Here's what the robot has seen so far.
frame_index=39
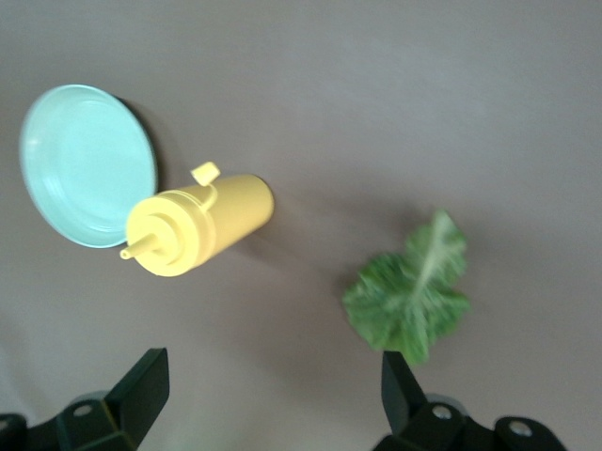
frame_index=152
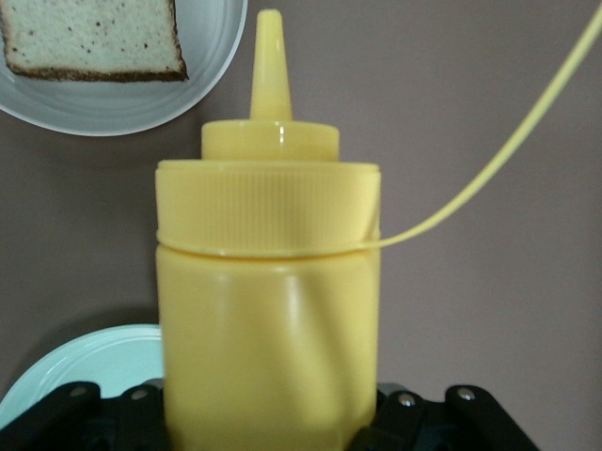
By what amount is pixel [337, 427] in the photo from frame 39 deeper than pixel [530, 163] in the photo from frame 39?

~12.1 cm

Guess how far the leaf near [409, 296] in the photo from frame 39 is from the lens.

~37.2 cm

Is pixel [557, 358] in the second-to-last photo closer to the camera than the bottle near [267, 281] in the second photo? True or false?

false

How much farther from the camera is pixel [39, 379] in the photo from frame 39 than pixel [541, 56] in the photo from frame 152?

27.4 cm

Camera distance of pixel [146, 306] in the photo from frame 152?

~27.9 cm

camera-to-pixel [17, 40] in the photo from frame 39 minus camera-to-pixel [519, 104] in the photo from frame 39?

~13.7 cm

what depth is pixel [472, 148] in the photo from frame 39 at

~34.2 cm

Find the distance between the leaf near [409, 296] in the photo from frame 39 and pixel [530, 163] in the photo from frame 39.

~16.8 cm

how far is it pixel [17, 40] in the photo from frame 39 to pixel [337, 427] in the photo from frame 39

~63.5 cm

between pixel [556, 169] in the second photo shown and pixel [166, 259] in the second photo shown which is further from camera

pixel [556, 169] in the second photo shown

